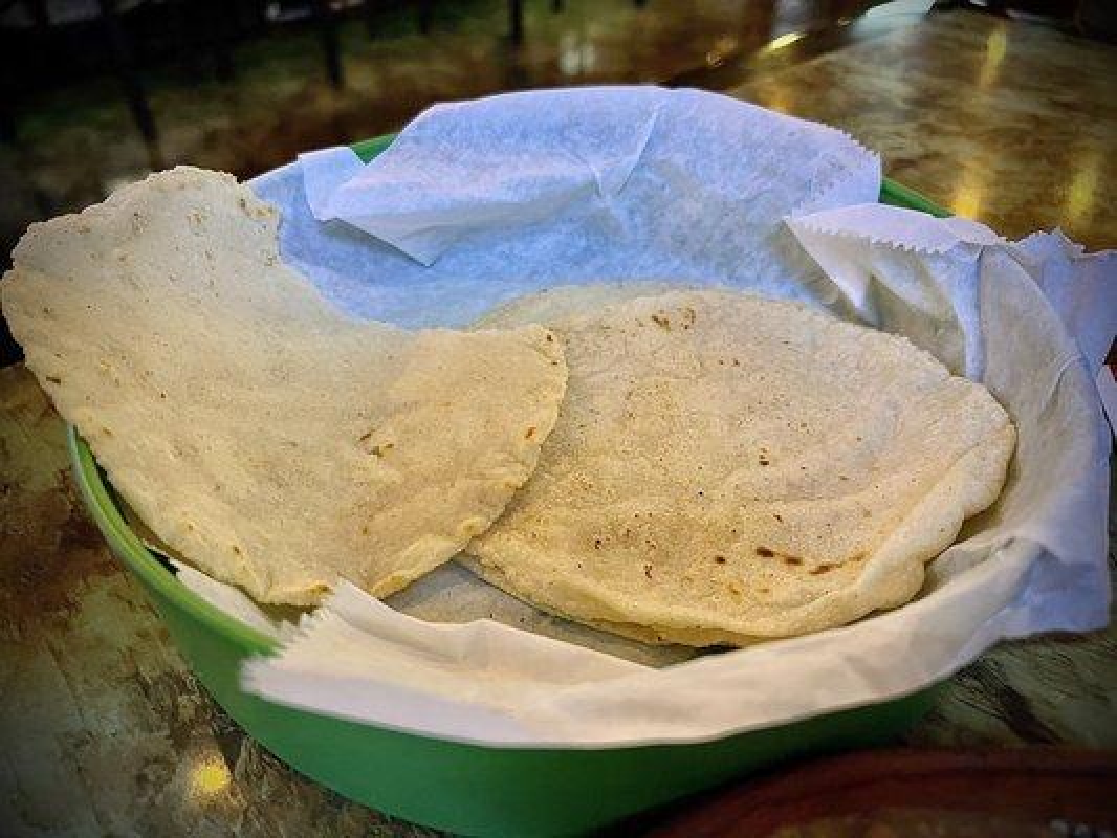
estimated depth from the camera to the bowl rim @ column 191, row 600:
36.5 centimeters.
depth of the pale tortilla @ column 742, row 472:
44.0 centimeters.
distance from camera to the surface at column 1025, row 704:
40.3 centimeters.
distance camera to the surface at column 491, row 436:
42.6 centimeters.
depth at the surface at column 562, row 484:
43.4 centimeters.
